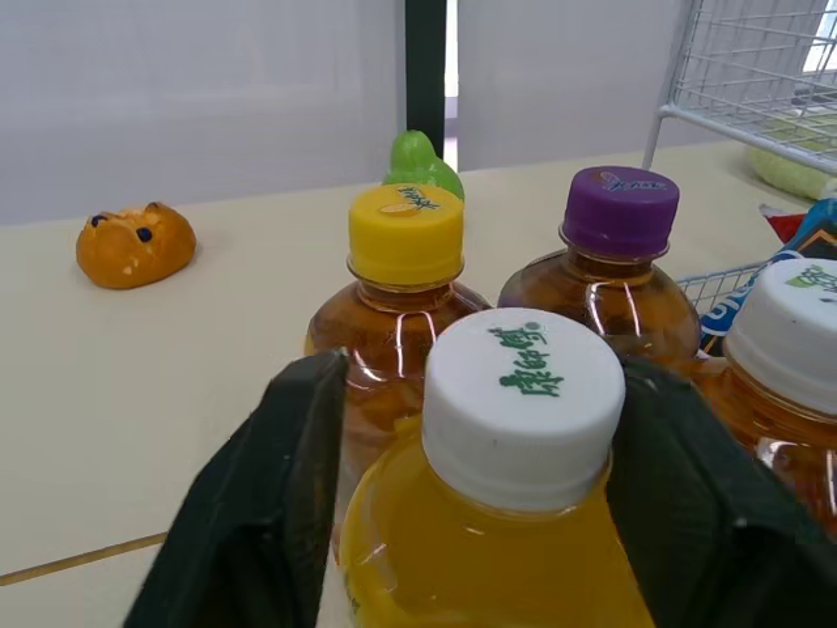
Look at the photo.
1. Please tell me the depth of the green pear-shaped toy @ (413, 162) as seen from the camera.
The range from the camera to the green pear-shaped toy @ (413, 162) is 432 mm.
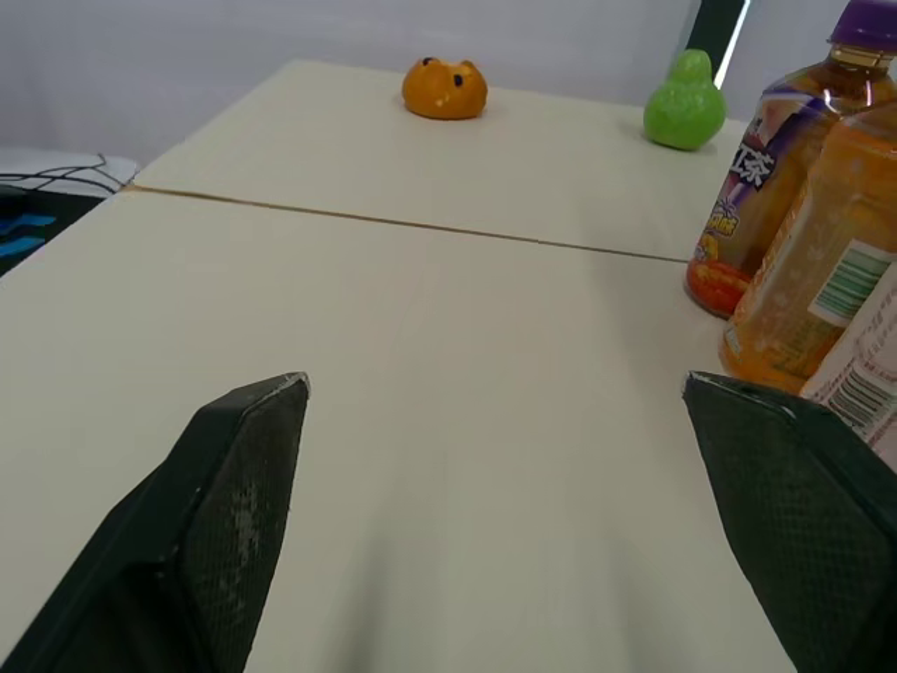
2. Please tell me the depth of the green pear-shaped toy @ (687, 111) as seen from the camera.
The range from the camera to the green pear-shaped toy @ (687, 111) is 520 mm.
